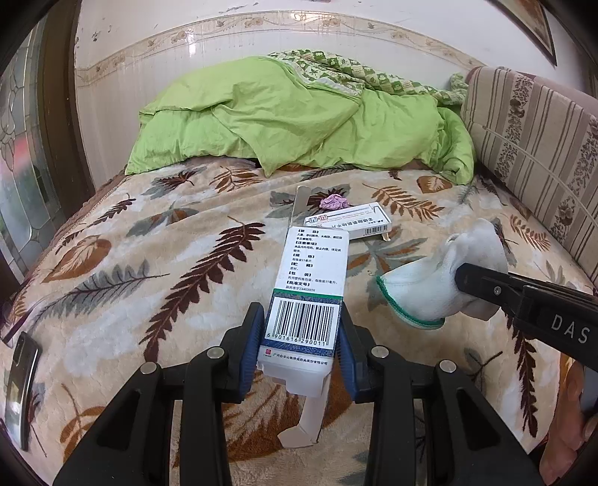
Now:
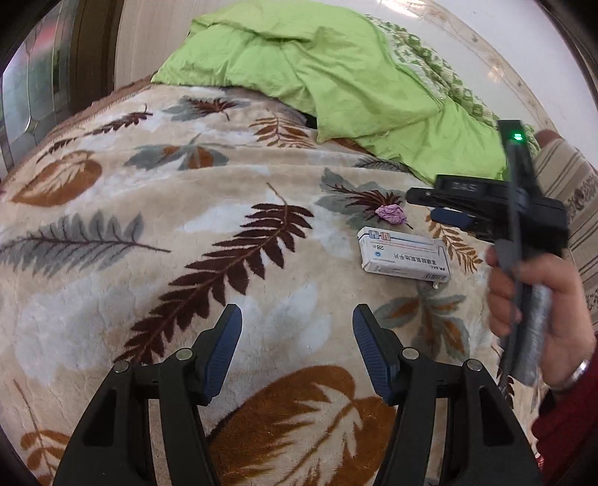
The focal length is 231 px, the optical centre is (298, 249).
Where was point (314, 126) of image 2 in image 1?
[259, 165]
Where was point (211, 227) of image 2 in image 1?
[194, 253]
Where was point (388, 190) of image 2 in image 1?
[331, 187]
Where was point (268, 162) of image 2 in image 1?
[227, 203]
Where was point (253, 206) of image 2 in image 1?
[220, 233]
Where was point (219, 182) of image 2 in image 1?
[194, 226]
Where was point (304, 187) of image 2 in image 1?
[257, 210]
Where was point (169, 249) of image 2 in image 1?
[168, 273]
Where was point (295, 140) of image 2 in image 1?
[247, 182]
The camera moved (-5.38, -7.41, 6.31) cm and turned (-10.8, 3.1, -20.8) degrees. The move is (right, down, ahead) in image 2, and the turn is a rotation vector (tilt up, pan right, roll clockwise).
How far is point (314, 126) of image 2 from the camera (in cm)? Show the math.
In image 1: (259, 165)
Lens distortion: too large to triangulate
Estimated depth ≈ 42.2 cm
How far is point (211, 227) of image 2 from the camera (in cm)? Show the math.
In image 1: (194, 253)
Lens distortion: too large to triangulate
Estimated depth ≈ 19.2 cm
